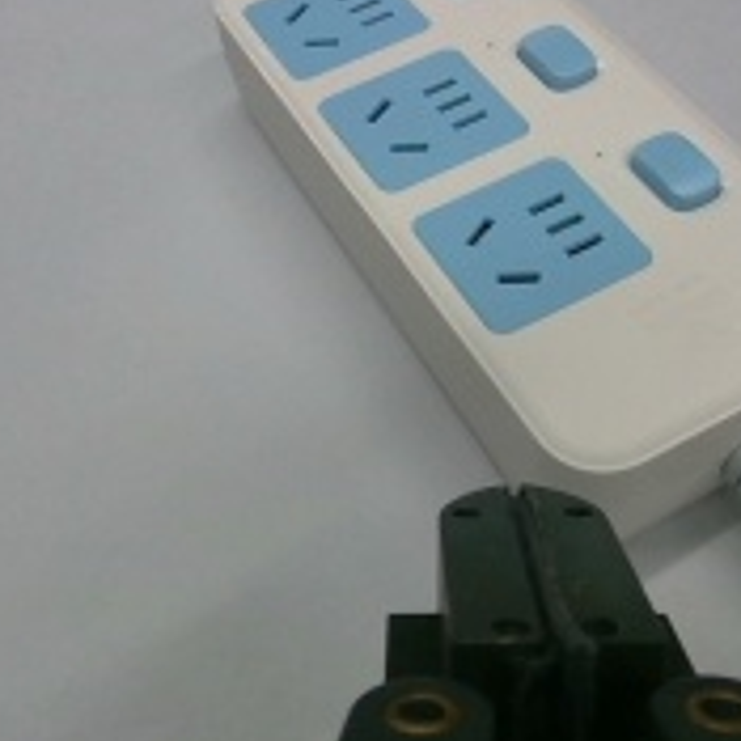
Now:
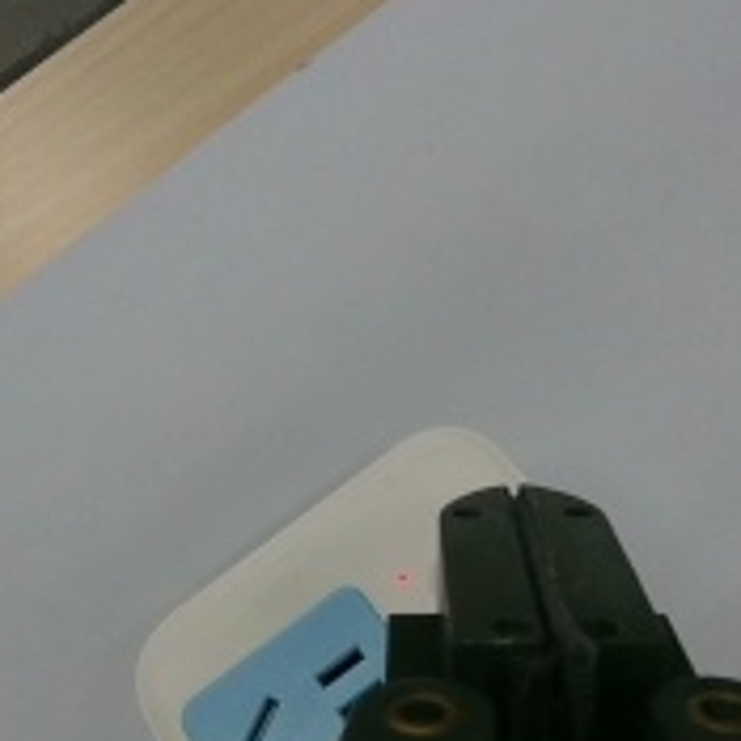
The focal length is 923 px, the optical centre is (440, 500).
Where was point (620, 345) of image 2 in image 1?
out of view
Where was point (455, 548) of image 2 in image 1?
on the gripper
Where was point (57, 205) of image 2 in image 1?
out of view
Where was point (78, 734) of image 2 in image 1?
[144, 110]
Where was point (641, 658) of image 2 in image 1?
on the gripper
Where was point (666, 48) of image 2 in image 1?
out of view
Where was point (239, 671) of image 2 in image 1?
out of view
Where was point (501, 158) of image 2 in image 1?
out of view
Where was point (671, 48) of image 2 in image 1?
out of view
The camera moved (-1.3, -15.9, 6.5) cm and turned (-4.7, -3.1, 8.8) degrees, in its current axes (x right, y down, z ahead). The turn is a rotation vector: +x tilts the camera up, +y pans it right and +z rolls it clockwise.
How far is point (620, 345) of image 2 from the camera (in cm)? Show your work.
Same point in image 1: out of view, so can't triangulate
Depth: about 19.0 cm
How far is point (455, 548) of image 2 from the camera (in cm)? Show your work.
Same point in image 1: it moves with the camera, so can't triangulate
Depth: about 10.1 cm
